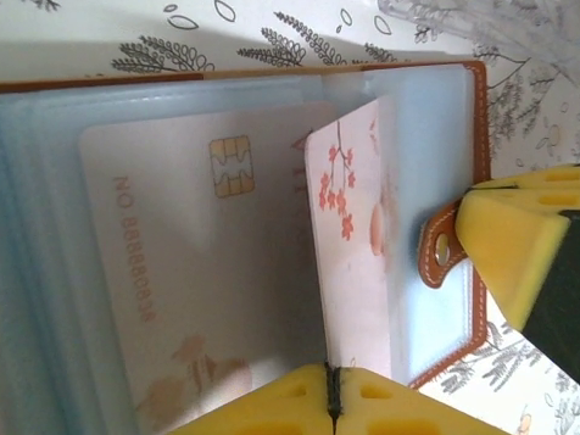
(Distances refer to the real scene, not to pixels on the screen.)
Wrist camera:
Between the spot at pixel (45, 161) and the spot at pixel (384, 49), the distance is 0.091 meters.
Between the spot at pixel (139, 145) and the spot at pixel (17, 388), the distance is 0.048 meters.
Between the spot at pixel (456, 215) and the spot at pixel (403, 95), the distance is 0.043 meters.
